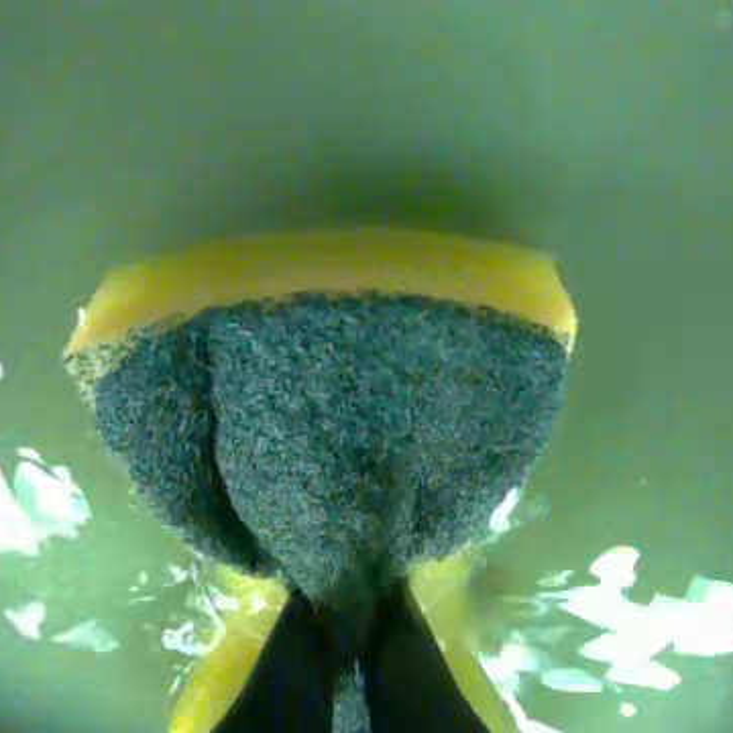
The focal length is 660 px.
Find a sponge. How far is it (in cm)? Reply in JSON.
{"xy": [318, 369], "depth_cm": 7.0}
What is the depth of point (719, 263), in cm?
8.4
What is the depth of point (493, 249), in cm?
8.4
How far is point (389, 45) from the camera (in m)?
0.079
